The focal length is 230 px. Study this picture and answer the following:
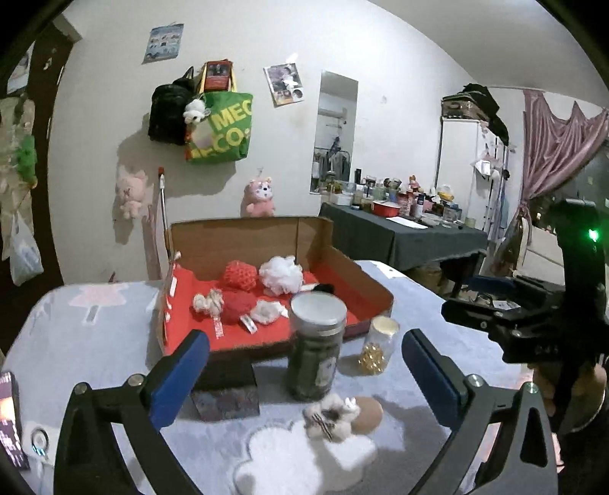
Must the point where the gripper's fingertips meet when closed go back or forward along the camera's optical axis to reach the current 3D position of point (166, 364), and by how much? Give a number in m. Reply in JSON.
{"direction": "back", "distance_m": 0.056}

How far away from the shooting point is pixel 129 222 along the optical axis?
104.3cm

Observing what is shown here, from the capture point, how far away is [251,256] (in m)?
0.52

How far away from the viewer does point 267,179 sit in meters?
1.29

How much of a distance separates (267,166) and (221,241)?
3.144 feet

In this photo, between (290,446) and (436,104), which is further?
(436,104)

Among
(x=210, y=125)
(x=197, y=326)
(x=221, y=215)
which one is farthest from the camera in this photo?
(x=221, y=215)

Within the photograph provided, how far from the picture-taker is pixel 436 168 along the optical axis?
6.065 feet

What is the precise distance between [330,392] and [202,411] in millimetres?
158

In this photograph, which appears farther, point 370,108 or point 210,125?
point 370,108

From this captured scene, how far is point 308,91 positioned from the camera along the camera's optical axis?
3.815 ft

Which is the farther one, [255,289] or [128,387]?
[255,289]

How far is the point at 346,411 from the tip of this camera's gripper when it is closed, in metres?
0.16

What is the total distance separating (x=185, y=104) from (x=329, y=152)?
0.93 metres

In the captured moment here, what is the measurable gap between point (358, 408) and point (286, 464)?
0.332ft

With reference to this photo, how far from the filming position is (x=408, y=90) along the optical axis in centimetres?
139.8

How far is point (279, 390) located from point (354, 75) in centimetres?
179.2

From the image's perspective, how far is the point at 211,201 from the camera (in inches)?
48.20

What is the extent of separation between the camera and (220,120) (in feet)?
2.93

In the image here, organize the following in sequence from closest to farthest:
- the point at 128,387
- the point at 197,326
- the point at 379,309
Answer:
1. the point at 128,387
2. the point at 197,326
3. the point at 379,309

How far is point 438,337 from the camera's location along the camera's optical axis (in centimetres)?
37.0

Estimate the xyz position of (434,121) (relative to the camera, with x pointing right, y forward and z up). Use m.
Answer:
(1.195, 1.622, 1.326)

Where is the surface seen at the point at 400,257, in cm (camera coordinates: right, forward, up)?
(44.4, 102.0, 3.3)

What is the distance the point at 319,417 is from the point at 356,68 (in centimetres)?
185.4

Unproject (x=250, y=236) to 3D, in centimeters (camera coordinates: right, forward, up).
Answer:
(-11.9, 49.7, 6.1)

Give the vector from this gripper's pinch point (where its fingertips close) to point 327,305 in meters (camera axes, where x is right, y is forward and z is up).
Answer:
(0.023, 0.103, -0.007)

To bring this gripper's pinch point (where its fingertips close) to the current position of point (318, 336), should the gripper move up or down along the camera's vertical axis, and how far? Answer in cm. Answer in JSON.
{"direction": "down", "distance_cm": 3.3}
